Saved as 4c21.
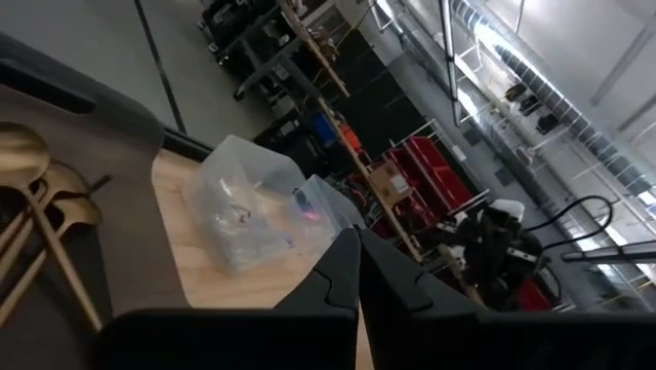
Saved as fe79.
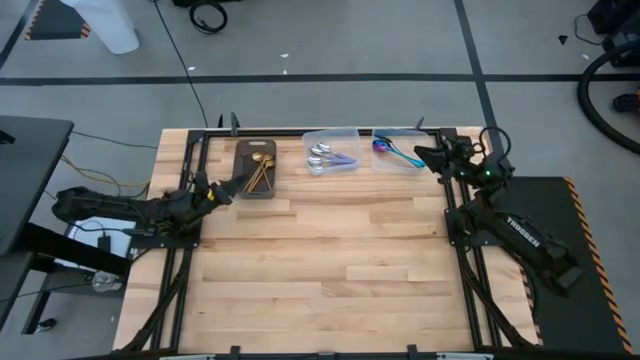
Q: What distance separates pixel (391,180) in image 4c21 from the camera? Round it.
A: Around 10 feet
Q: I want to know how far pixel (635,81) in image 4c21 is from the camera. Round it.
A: Around 10 feet
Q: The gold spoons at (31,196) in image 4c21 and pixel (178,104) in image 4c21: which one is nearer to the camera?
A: The gold spoons at (31,196) in image 4c21
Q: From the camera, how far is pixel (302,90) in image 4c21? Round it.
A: Around 13 feet
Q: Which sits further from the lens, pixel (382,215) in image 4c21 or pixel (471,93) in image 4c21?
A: Pixel (471,93) in image 4c21
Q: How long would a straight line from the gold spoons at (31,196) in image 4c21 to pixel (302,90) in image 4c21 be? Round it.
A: Around 13 feet
